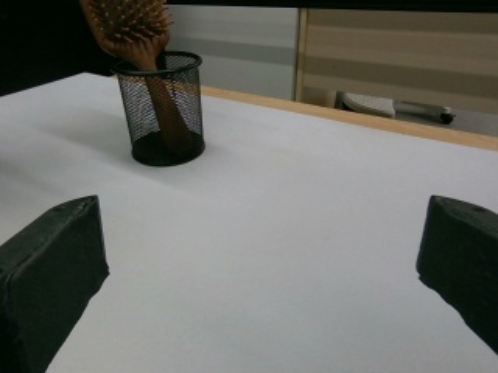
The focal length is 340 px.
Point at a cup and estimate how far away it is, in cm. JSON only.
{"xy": [161, 109], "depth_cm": 32.3}
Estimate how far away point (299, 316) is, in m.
0.198
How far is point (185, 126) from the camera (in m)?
0.343
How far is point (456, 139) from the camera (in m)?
0.425
